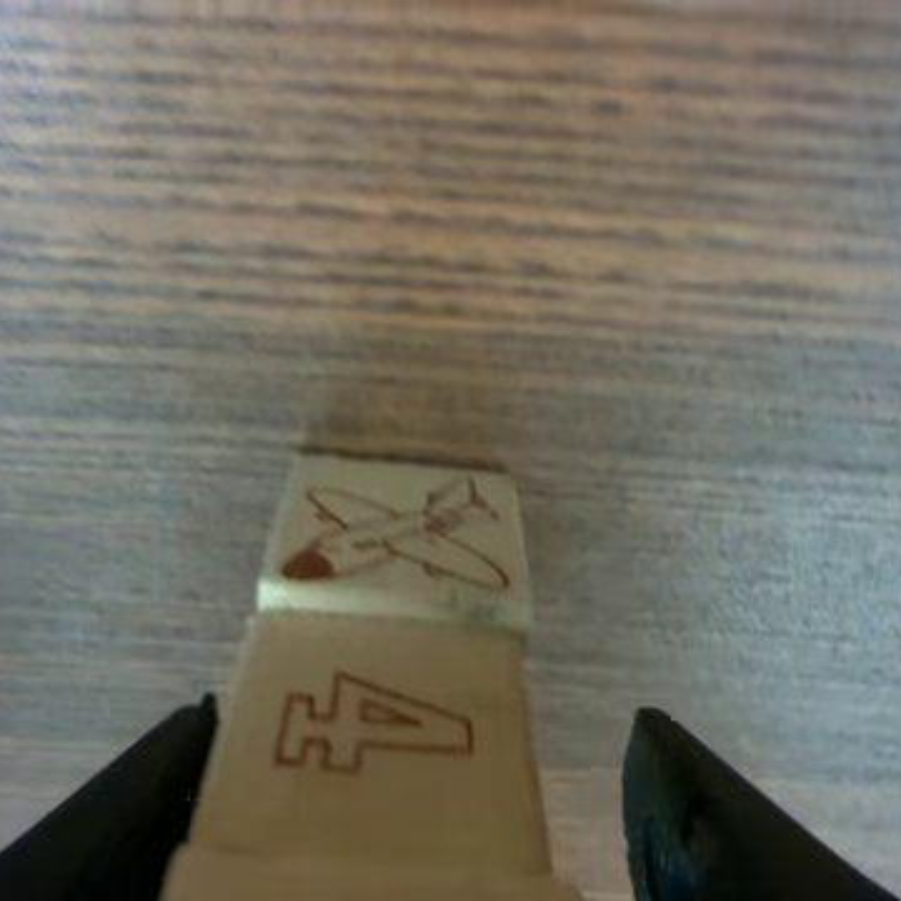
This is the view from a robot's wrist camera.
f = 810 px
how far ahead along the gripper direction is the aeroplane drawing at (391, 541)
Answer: 1.0 centimetres
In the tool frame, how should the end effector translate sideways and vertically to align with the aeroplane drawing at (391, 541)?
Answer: left: 0.4 centimetres, then up: 2.1 centimetres
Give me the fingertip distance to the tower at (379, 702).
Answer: 2.1 centimetres
